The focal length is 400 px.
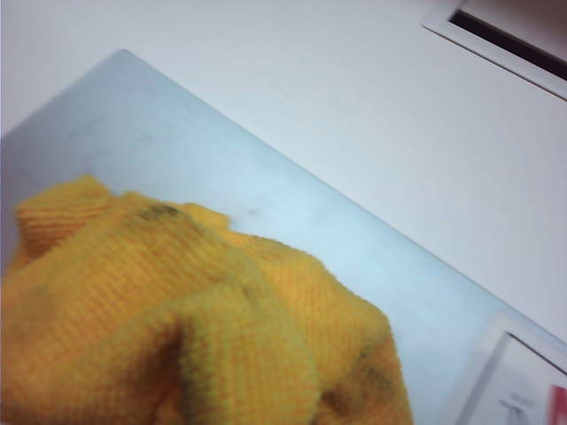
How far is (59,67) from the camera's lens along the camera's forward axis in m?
0.237

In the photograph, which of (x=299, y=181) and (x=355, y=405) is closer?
(x=355, y=405)

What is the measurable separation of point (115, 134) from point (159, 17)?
0.105 metres

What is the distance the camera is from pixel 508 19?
26.0 cm

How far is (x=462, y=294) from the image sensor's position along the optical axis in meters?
0.164

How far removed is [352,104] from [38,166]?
16.2 centimetres

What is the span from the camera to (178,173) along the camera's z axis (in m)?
0.186

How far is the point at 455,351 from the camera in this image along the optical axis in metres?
0.154

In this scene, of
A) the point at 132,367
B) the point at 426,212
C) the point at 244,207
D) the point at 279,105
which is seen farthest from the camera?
the point at 279,105

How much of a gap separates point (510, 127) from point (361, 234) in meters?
0.117

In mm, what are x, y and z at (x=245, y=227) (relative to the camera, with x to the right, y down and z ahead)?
(-19, 7, 175)

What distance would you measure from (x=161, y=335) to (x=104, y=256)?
28 millimetres

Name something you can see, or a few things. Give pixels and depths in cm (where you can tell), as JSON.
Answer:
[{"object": "rag", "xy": [177, 327]}, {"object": "white sticker", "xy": [523, 381], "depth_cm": 15.0}]

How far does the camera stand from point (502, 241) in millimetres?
195

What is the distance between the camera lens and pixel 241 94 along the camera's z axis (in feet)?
0.755

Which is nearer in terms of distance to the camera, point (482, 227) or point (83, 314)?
point (83, 314)

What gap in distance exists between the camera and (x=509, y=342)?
0.156 meters

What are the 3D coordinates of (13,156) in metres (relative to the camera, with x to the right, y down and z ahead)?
(-0.128, -0.026, 0.188)
